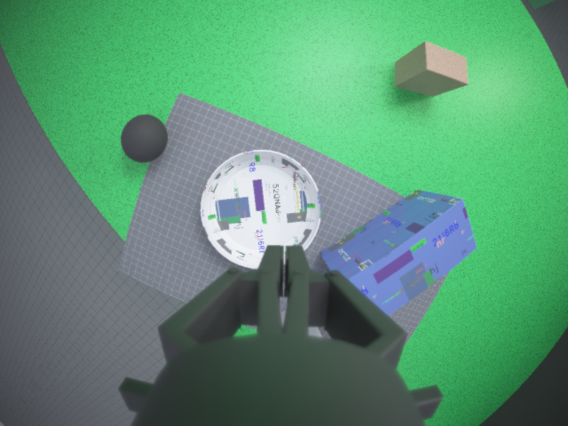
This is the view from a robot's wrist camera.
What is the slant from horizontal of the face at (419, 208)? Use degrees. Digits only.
90
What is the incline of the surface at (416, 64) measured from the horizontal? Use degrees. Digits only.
90
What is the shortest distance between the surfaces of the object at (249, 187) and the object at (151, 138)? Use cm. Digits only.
6.5
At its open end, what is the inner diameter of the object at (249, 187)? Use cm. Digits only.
13.3
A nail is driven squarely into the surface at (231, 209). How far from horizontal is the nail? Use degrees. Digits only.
90
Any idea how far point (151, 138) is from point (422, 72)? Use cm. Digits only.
30.6
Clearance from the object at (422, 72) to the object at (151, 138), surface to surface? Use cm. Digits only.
29.3
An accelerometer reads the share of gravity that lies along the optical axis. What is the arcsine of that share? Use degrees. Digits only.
79
